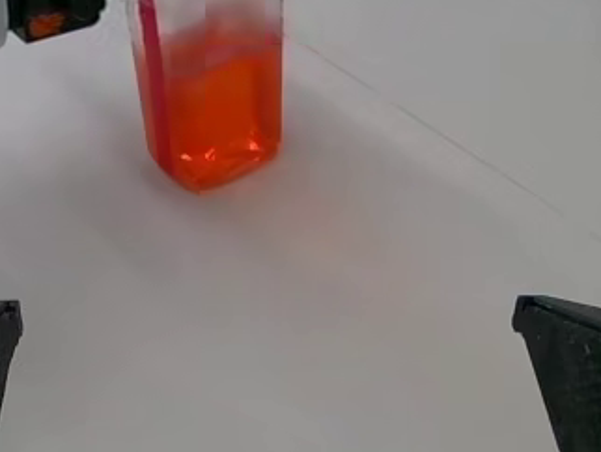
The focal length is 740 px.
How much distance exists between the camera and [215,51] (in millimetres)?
286

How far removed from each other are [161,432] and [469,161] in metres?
0.187

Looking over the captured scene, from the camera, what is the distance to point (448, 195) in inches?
12.69

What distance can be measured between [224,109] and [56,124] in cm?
10.0

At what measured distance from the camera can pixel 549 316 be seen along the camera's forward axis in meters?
0.101

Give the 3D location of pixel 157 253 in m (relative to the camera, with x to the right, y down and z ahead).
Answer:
(-0.057, 0.011, 0.291)

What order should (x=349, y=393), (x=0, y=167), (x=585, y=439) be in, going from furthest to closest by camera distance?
(x=0, y=167), (x=349, y=393), (x=585, y=439)

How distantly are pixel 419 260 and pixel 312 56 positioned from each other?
0.157m

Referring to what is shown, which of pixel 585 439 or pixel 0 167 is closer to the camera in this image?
pixel 585 439

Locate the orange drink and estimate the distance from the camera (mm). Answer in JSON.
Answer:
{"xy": [209, 114], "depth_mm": 303}

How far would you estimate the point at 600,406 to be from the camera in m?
0.089

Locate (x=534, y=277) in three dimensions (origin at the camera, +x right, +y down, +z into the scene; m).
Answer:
(0.086, 0.020, 0.289)

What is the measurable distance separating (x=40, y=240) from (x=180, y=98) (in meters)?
0.082

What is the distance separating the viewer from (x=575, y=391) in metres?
0.094

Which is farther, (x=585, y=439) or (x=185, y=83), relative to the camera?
(x=185, y=83)

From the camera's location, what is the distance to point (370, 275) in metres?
0.286

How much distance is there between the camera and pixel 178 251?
293mm

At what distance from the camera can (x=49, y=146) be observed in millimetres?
340
